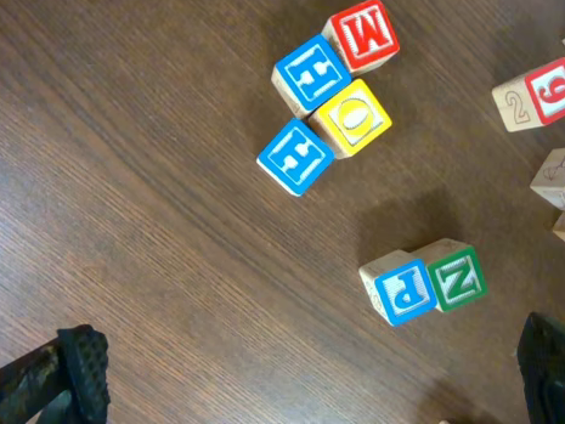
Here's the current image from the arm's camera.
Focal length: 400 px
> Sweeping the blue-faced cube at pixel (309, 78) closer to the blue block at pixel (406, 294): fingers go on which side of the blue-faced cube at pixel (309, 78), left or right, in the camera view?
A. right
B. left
B
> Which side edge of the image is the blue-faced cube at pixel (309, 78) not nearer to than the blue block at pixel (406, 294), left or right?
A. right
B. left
A
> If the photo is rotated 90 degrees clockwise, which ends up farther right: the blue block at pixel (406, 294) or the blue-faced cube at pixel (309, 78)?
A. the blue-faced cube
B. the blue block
A
